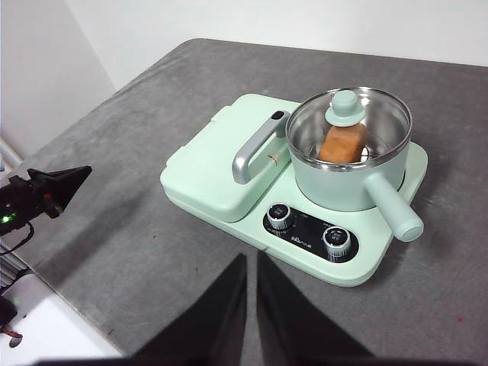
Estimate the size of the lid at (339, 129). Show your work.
True span ≈ 15.7 cm
Opposite edges: (287, 137), (411, 120)
Span in the image = √((411 - 287)² + (137 - 120)²) = 125 px
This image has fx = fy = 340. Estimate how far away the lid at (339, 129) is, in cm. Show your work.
Depth = focal length × true span / span in the image = 340 × 15.7 / 125 = 42.7 cm
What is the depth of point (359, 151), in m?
0.451
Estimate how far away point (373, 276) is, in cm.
45.7
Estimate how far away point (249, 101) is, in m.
0.644
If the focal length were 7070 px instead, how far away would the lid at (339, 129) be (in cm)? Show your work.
Depth = focal length × true span / span in the image = 7070 × 15.7 / 125 = 888.0 cm
